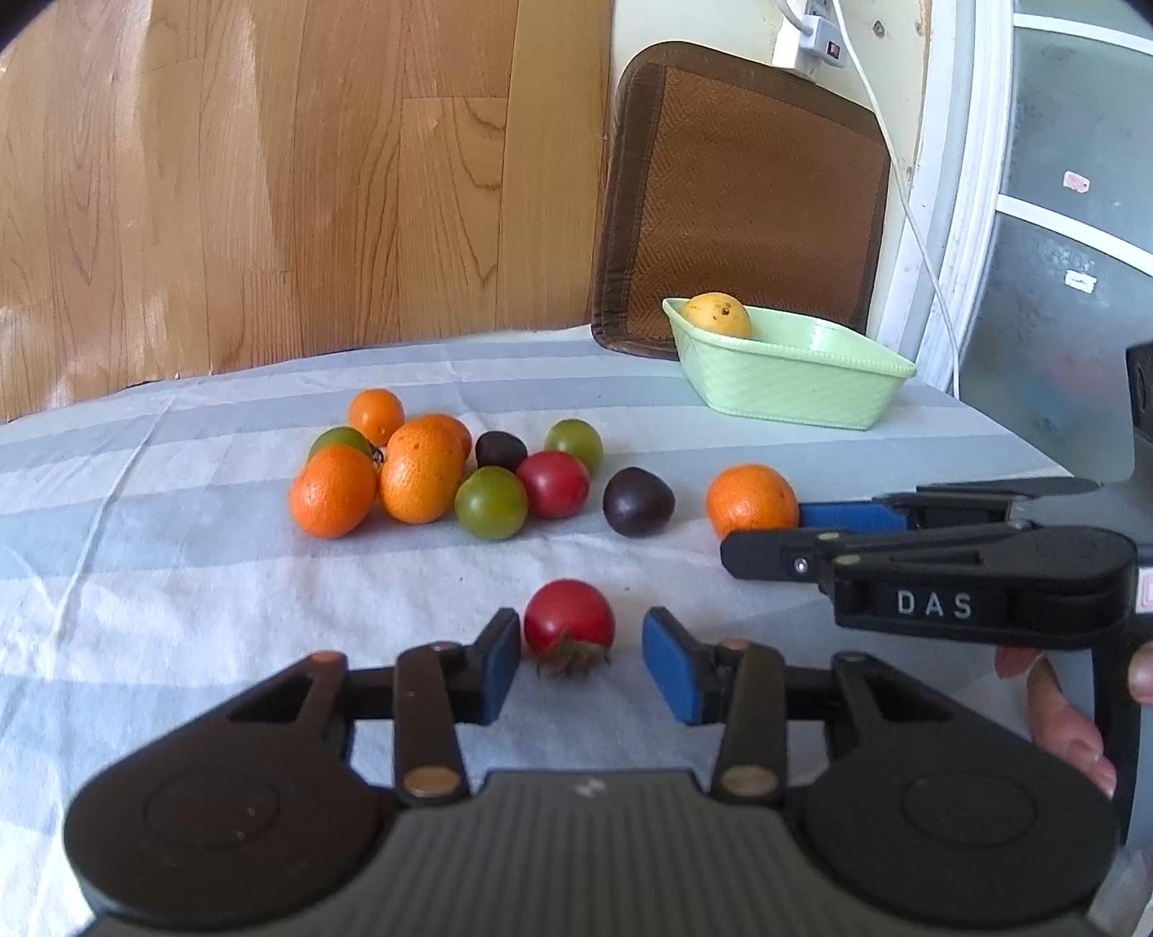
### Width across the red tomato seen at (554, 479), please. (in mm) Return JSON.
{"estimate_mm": 27}

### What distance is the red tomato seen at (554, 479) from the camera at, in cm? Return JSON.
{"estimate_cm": 21.7}

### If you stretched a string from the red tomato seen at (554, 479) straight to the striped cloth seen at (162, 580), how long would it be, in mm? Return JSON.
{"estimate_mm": 172}

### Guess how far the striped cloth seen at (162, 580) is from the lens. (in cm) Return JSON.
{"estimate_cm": 16.5}

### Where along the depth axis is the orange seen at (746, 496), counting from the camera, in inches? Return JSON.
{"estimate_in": 8.0}

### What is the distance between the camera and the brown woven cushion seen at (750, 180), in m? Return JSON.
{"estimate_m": 0.460}

